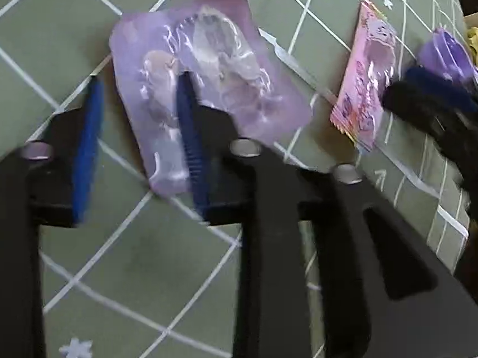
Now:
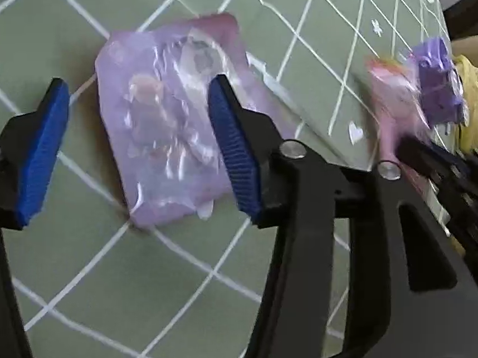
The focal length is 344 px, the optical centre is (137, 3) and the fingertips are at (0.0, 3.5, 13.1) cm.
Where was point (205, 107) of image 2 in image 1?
[220, 79]
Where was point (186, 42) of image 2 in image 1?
[197, 19]
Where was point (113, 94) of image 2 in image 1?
[129, 71]
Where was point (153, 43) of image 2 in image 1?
[166, 21]
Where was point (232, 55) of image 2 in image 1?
[244, 29]
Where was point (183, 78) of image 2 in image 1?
[196, 53]
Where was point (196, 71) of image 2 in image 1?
[209, 46]
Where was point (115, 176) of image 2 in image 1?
[134, 147]
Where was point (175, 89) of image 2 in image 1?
[189, 64]
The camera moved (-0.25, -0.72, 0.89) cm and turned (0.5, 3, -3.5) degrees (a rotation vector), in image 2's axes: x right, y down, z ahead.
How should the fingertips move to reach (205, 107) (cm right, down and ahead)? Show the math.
Match in image 1: (220, 79)
Lens distortion: too large to triangulate
Depth by eye: about 13.7 cm
Right of the camera: about 2.8 cm
Down from the camera: about 4.3 cm
Offset = (right, down, depth) - fingertips = (2.8, 4.3, 13.7) - (0.0, 3.5, 13.1) = (2.8, 0.8, 0.6) cm
Is that point where the fingertips would close? maybe
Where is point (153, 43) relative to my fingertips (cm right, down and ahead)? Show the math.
Match in image 1: (166, 21)
Lens distortion: small
Corrected for the turn = (166, 21) rotated by (-0.5, -3, 3.5) degrees = (147, 25)
Parallax in y = 25 - 43 = -18 px
Pixels from centre = 25 - 3 = 22 px
Depth = (focal length * move down - pixels from centre * move ahead) / parallax = (344 * (-0.72) - 22 * 0.89) / (-18) = (-247.68 - 19.58) / (-18) = -267.26 / (-18) = 14.8 cm
Right of the camera = (x - centre x) * depth / focal length = (153 - 137) * 14.8 / 344 = 0.7 cm
Down from the camera = (y - centre y) * depth / focal length = (43 - 3) * 14.8 / 344 = 1.7 cm
Offset = (right, down, depth) - fingertips = (0.7, 1.7, 14.8) - (0.0, 3.5, 13.1) = (0.7, -1.8, 1.7) cm
Is that point where the fingertips would close? no
